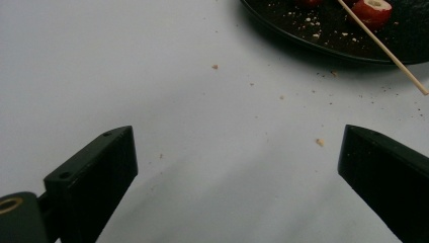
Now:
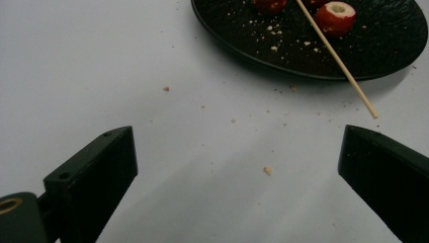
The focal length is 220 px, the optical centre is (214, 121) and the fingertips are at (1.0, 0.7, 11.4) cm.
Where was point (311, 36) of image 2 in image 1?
[348, 29]
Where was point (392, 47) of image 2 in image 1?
[426, 39]
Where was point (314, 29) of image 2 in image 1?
[353, 19]
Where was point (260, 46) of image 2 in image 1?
[302, 32]
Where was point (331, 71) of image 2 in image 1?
[374, 56]
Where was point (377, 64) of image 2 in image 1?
[416, 52]
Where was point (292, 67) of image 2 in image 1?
[338, 50]
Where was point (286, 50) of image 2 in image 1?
[327, 38]
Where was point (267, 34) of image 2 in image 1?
[307, 25]
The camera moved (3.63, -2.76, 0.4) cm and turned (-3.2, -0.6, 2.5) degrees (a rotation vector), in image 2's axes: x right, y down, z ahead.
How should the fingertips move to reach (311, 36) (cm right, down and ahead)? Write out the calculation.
In image 1: (348, 29)
Lens distortion: small
Corrected for the turn = (348, 29) rotated by (3.2, 0.6, -2.5) degrees = (350, 7)
Shift in x = 350 - 311 = 39 px
Pixels from centre = 350 - 214 = 136 px
Depth = (focal length * move right - pixels from centre * move ahead) / shift = (220 * 3.63 - 136 * 0.4) / 39 = (798.6 - 54.4) / 39 = 744.2 / 39 = 19.1 cm
Right of the camera = (x - centre x) * depth / focal length = (311 - 214) * 19.1 / 220 = 8.4 cm
Down from the camera = (y - centre y) * depth / focal length = (36 - 121) * 19.1 / 220 = -7.4 cm
Offset = (right, down, depth) - fingertips = (8.4, -7.4, 19.1) - (1.0, 0.7, 11.4) = (7.4, -8.1, 7.7) cm
Would closing now pinch that exact spot? no
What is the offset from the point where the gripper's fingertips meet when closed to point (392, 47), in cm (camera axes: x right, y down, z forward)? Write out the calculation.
In image 1: (426, 39)
Lens distortion: small
Corrected for the turn = (426, 39) rotated by (3.2, 0.6, -2.5) degrees = (432, 14)
Shift in x = 432 - 392 = 40 px
Pixels from centre = 432 - 214 = 218 px
Depth = (focal length * move right - pixels from centre * move ahead) / shift = (220 * 3.63 - 218 * 0.4) / 40 = (798.6 - 87.2) / 40 = 711.4 / 40 = 17.8 cm
Right of the camera = (x - centre x) * depth / focal length = (392 - 214) * 17.8 / 220 = 14.4 cm
Down from the camera = (y - centre y) * depth / focal length = (47 - 121) * 17.8 / 220 = -6.0 cm
Offset = (right, down, depth) - fingertips = (14.4, -6.0, 17.8) - (1.0, 0.7, 11.4) = (13.4, -6.7, 6.4) cm
Would closing now pinch that exact spot? no
